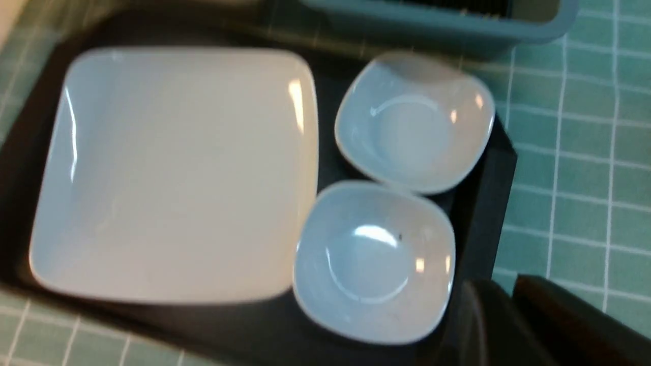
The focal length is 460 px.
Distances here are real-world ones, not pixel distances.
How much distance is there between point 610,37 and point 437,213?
251 millimetres

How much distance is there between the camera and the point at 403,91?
1.406 ft

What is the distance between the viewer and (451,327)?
0.354 meters

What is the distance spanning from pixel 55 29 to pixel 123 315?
29.6 cm

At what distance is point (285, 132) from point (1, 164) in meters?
0.246

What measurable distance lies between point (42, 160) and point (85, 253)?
9.4 centimetres

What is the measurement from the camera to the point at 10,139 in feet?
1.334

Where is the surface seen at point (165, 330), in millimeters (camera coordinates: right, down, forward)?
(-141, 115, 385)

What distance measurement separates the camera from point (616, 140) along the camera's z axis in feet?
1.378

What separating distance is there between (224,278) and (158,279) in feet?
0.181

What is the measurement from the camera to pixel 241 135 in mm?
423

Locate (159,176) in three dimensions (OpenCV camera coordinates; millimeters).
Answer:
(-157, -13, 414)

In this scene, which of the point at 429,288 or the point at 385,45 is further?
the point at 385,45

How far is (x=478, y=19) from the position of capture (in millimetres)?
356

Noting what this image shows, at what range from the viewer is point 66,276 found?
388mm

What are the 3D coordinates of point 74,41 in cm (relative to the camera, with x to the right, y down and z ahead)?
(-25.1, -14.4, 44.6)

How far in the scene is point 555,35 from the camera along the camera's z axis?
0.352 m

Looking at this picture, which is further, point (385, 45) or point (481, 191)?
point (385, 45)

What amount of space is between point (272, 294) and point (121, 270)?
13.0cm

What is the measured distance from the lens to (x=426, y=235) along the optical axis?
39.6cm
